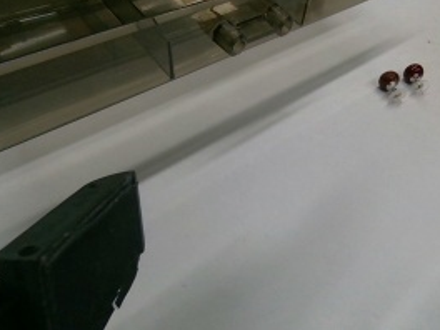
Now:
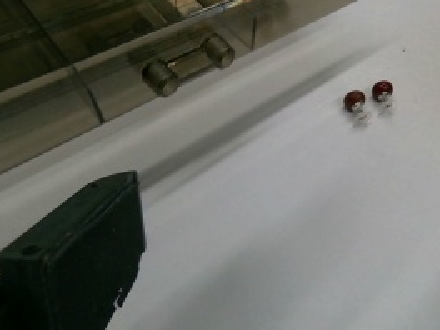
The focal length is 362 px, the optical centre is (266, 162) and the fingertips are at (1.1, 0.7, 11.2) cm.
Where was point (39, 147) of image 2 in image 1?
[114, 98]
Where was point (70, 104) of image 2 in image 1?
[142, 66]
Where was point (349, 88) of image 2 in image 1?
[383, 69]
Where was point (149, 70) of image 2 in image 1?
[220, 30]
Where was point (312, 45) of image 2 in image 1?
[345, 34]
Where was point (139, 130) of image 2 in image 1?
[189, 101]
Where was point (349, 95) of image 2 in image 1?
[384, 75]
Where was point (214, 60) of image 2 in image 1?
[275, 27]
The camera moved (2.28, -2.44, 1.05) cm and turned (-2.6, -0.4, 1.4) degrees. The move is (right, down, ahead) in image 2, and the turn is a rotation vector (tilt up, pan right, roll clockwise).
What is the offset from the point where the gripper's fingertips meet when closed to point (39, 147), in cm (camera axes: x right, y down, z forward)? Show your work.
Same point in image 1: (114, 98)
Lens distortion: small
Without the rotation = (114, 98) rotated by (2.6, 0.4, -1.4) degrees = (114, 85)
Parallax in x = 114 − 39 = 75 px
Pixels from centre = 114 − 266 = -152 px
Depth = (focal length × move right − pixels from centre × move ahead) ÷ parallax = (362 × 2.28 − (-152) × 1.05) ÷ 75 = (825.36 − (-159.6)) ÷ 75 = 984.96 ÷ 75 = 13.1 cm
Right of the camera = (x − centre x) × depth ÷ focal length = (39 − 266) × 13.1 ÷ 362 = -8.2 cm
Down from the camera = (y − centre y) × depth ÷ focal length = (147 − 162) × 13.1 ÷ 362 = -0.5 cm
From the fingertips = (right, down, depth) − fingertips = (-8.2, -0.5, 13.1) − (1.1, 0.7, 11.2) = (-9.3, -1.2, 1.9) cm
If I closed now, would that point be between the fingertips? no
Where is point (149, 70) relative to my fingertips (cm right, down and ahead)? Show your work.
Same point in image 1: (220, 30)
Lens distortion: small
Without the rotation = (220, 30) rotated by (2.6, 0.4, -1.4) degrees = (218, 12)
Parallax in x = 218 − 149 = 69 px
Pixels from centre = 218 − 266 = -48 px
Depth = (focal length × move right − pixels from centre × move ahead) ÷ parallax = (362 × 2.28 − (-48) × 1.05) ÷ 69 = (825.36 − (-50.4)) ÷ 69 = 875.76 ÷ 69 = 12.7 cm
Right of the camera = (x − centre x) × depth ÷ focal length = (149 − 266) × 12.7 ÷ 362 = -4.1 cm
Down from the camera = (y − centre y) × depth ÷ focal length = (70 − 162) × 12.7 ÷ 362 = -3.2 cm
From the fingertips = (right, down, depth) − fingertips = (-4.1, -3.2, 12.7) − (1.1, 0.7, 11.2) = (-5.2, -3.9, 1.5) cm
If I closed now, would that point be between the fingertips? no
